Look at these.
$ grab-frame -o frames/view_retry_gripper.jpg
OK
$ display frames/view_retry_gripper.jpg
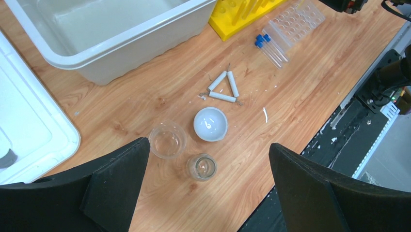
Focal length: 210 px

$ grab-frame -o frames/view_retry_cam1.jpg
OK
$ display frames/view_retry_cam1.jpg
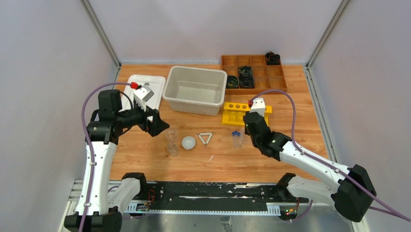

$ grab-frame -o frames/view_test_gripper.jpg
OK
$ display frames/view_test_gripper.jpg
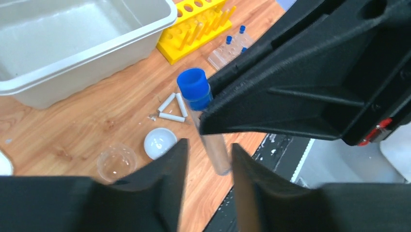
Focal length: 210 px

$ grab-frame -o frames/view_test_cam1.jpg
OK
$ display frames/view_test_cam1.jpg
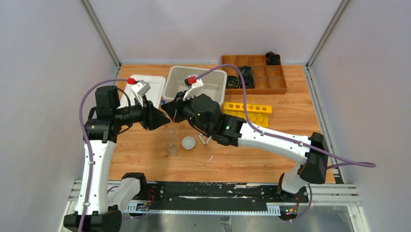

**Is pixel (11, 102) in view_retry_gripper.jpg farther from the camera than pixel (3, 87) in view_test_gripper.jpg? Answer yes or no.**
Yes.

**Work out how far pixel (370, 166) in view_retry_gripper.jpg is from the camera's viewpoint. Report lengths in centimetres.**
46.8 centimeters.

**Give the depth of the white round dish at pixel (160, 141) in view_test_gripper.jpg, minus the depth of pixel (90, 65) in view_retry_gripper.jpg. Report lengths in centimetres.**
12.9 centimeters.

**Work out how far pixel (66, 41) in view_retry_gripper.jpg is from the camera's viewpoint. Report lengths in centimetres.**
37.8 centimeters.

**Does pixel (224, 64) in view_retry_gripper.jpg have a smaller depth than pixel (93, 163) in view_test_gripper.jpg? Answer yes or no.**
No.

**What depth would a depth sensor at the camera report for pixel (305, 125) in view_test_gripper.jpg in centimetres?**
11.4 centimeters.

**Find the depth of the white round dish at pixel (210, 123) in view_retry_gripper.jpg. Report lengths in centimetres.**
39.7 centimeters.

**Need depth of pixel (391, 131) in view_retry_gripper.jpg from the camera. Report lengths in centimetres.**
50.1 centimeters.

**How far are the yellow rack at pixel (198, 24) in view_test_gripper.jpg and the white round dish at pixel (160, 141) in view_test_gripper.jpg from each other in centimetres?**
26.2 centimeters.

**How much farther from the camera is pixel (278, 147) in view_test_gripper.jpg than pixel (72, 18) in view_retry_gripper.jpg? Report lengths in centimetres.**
14.6 centimeters.

